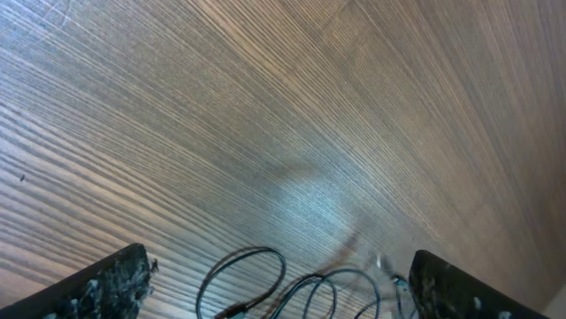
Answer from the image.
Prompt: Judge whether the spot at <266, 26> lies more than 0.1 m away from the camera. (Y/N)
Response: Y

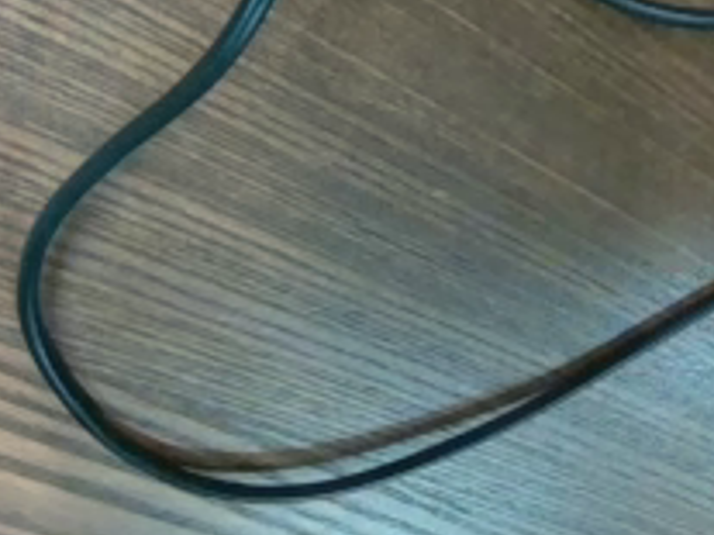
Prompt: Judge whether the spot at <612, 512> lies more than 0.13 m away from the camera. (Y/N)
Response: Y

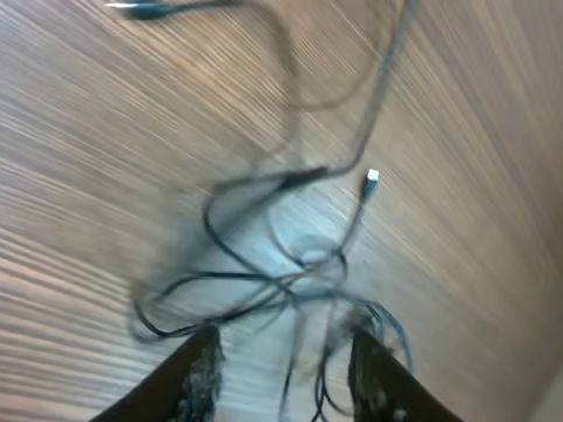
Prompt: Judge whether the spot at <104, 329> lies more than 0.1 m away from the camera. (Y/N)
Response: Y

